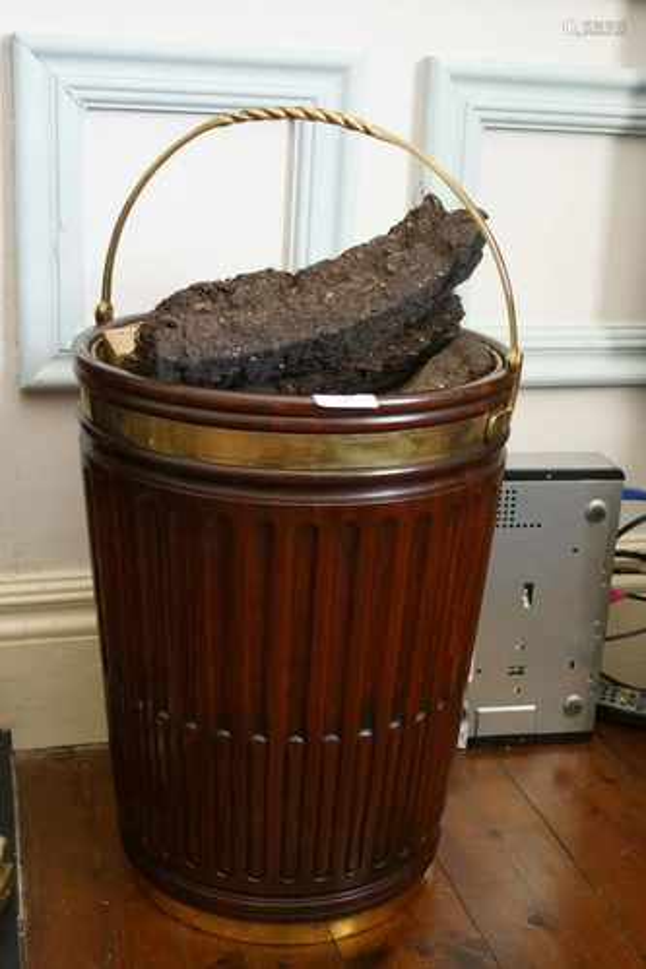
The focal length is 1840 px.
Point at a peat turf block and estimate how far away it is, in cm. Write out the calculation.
Pixel: (319, 316)
Edges: (125, 367), (478, 262)
Size in pixels = √((478 - 125)² + (367 - 262)²) = 368 px
Real size ≈ 28.6 cm
Distance from the camera = focal length · real size / size in pixels = 1840 · 28.6 / 368 = 143.0 cm
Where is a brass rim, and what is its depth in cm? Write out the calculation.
Pixel: (295, 444)
Edges: (86, 417), (501, 437)
Size in pixels = √((501 - 86)² + (437 - 417)²) = 415 px
Real size ≈ 30.7 cm
Distance from the camera = focal length · real size / size in pixels = 1840 · 30.7 / 415 = 136.1 cm
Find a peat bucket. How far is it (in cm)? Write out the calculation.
Pixel: (286, 625)
Edges: (274, 938), (303, 113)
Size in pixels = √((303 - 274)² + (938 - 113)²) = 826 px
Real size ≈ 64.1 cm
Distance from the camera = focal length · real size / size in pixels = 1840 · 64.1 / 826 = 142.8 cm
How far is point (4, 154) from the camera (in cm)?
164.7
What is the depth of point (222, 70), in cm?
167.0
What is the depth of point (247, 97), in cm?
168.2
